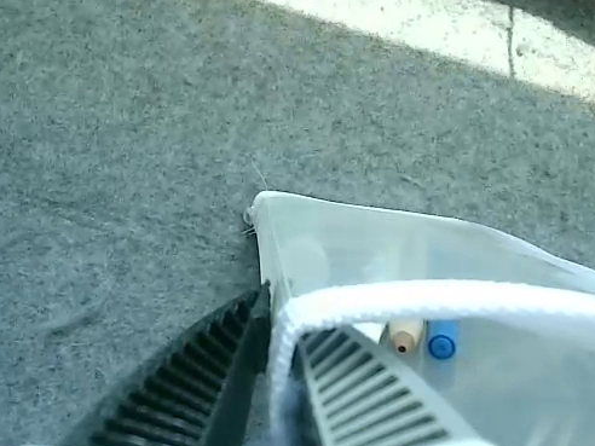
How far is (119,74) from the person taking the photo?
0.323 m

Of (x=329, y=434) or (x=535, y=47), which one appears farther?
(x=535, y=47)

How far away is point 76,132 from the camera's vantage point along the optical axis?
311mm

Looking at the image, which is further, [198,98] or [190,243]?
[198,98]

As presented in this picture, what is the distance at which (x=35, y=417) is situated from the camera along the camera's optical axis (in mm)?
269

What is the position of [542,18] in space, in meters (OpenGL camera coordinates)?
(0.159, 0.133, -0.358)

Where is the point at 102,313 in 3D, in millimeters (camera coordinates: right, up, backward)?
(-102, -47, -285)

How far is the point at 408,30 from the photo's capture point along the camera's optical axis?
1.140 ft

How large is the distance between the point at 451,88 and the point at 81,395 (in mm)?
272

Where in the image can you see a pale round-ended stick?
(404,334)

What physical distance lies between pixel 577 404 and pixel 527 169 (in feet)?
0.435

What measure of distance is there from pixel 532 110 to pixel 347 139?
117 mm

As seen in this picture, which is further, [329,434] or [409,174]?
[409,174]

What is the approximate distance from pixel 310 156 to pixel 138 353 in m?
0.144

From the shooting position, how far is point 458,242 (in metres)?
0.304

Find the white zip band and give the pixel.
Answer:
(446, 295)

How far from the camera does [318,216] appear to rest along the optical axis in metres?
0.301

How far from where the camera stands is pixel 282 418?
0.107 meters

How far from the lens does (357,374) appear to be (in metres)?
0.101
